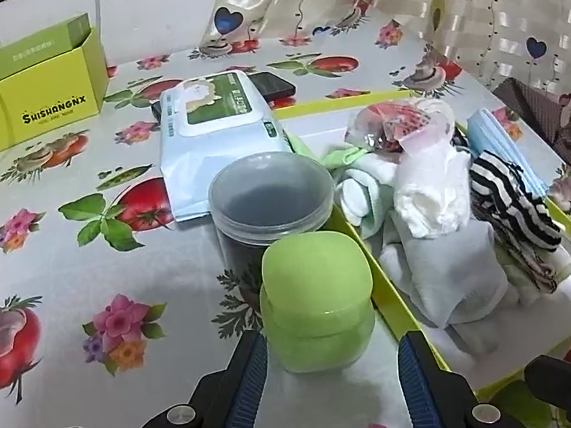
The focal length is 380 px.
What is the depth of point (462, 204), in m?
0.193
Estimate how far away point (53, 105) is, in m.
0.367
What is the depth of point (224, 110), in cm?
25.9
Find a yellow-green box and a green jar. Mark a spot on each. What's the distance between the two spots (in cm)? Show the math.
Yellow-green box: pixel (22, 102), depth ≈ 33.8 cm
Green jar: pixel (316, 300), depth ≈ 15.6 cm
Gap in the image plane ≈ 43.0 cm
Depth gap = 33.8 - 15.6 = 18.2 cm
Distance = √(gap in the image plane² + depth gap²) = √(43.0² + 18.2²) = 46.7 cm
